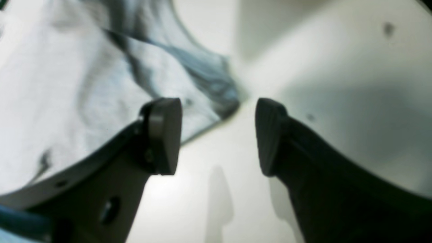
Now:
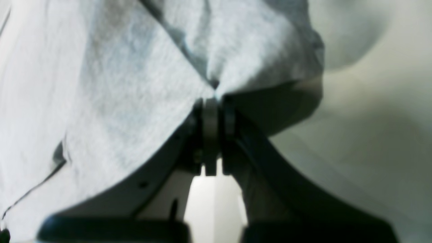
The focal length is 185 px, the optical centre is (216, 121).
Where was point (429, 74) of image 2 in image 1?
[281, 100]
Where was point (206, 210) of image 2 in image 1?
[166, 190]
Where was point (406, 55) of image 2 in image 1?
[271, 89]
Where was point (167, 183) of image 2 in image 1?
on the gripper
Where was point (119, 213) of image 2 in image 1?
on the gripper
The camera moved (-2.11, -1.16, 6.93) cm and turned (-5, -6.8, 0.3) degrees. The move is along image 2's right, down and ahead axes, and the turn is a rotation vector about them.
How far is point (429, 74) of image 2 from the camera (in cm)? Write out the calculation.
Same point in image 1: (281, 100)
Lens distortion: too large to triangulate
Depth ≈ 8.2 cm
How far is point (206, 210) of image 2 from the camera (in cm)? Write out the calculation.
Same point in image 1: (166, 190)
Lens distortion: small
Without the rotation = (166, 190) rotated by (5, 6.8, -0.3) degrees = (190, 171)
Shift in y = 171 - 210 = -39 px
Pixels from centre = 171 - 121 = 50 px
Depth = (focal length * move down - pixels from centre * move ahead) / shift = (185 * (-1.16) - 50 * 6.93) / (-39) = (-214.6 - 346.5) / (-39) = -561.1 / (-39) = 14.4 cm
